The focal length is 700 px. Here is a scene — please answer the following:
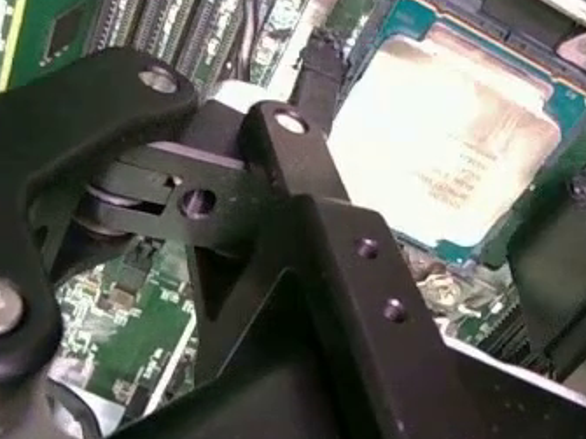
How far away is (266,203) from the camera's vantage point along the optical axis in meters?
0.104

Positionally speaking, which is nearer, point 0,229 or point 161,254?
point 0,229

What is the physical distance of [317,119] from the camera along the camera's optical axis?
12.2 centimetres

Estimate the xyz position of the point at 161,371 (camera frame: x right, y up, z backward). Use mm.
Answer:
(-40, -47, -225)

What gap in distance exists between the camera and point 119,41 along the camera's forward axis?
152mm

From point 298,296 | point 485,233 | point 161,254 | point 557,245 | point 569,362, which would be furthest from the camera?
point 161,254

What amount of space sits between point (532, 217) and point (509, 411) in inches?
3.29

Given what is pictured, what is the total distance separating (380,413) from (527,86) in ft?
0.301

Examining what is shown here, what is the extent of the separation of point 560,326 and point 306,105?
0.062 metres

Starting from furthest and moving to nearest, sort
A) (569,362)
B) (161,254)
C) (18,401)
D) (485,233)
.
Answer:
(161,254) → (485,233) → (569,362) → (18,401)

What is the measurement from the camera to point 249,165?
0.109 m

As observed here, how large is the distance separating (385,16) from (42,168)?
0.254 ft

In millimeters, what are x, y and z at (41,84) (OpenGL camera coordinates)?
(-32, 18, -94)

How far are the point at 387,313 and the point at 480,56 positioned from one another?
0.075m

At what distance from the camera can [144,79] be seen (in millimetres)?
104

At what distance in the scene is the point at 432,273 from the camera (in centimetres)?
17.1

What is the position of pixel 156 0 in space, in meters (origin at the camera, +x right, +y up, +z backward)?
(-0.028, 0.045, -0.145)

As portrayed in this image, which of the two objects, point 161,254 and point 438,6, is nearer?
point 438,6

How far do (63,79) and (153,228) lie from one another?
25mm

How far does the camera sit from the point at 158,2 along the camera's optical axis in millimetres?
145

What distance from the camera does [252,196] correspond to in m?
0.107

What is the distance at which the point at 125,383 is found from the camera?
0.761 feet

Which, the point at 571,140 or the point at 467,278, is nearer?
the point at 571,140
